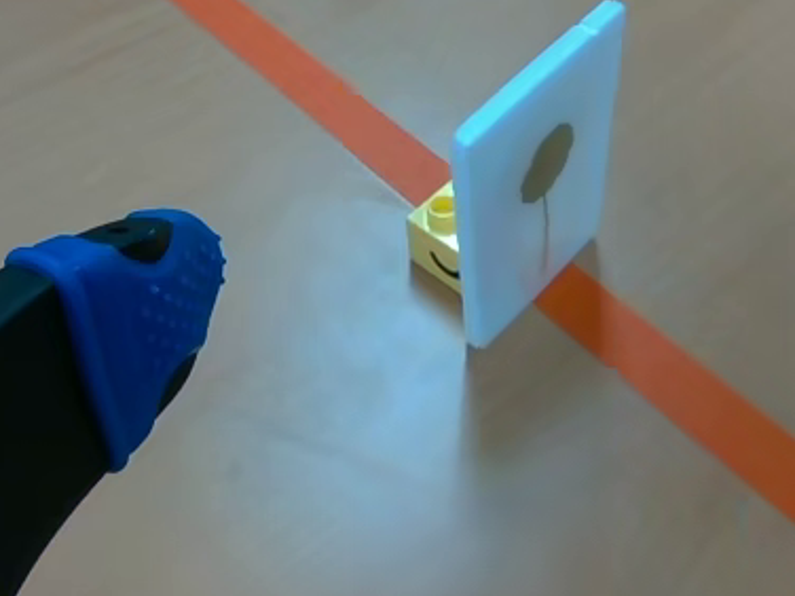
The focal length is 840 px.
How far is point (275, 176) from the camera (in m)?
0.26
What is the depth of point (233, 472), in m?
0.20
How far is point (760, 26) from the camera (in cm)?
30.7
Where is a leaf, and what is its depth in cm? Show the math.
Location: (550, 159)
Opposite edges: (527, 203), (568, 122)
Size in pixels = √((568 - 527)² + (203 - 122)²) = 91 px
Real size ≈ 2.2 cm
Depth = focal length · real size / size in pixels = 840 · 2.2 / 91 = 20.3 cm
